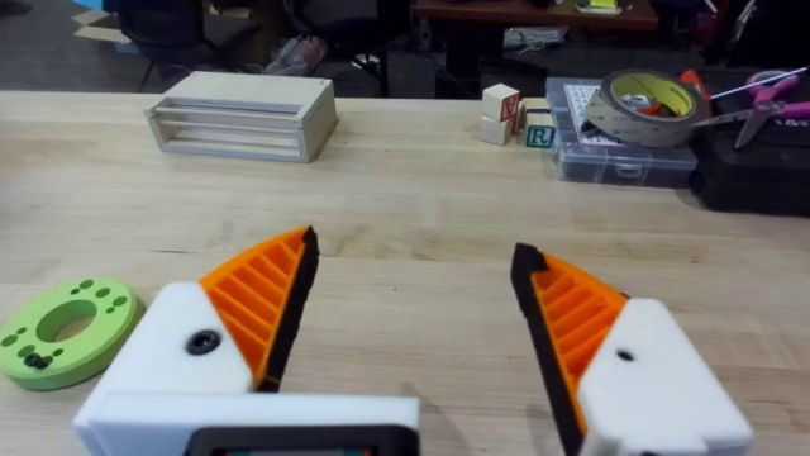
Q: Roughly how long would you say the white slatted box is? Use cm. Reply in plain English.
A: Best guess, 20.8 cm.
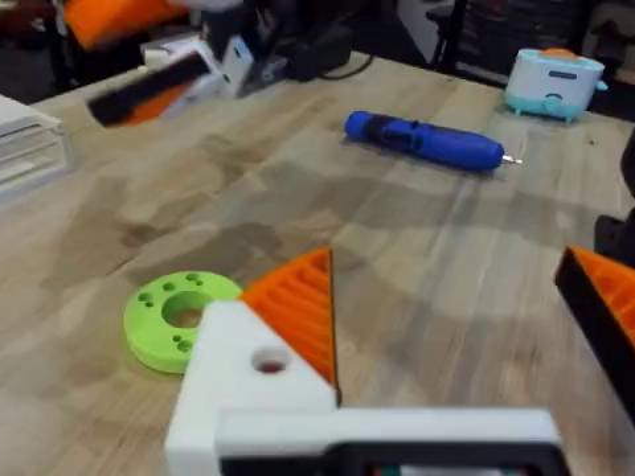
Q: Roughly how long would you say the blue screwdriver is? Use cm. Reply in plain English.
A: Best guess, 24.3 cm.
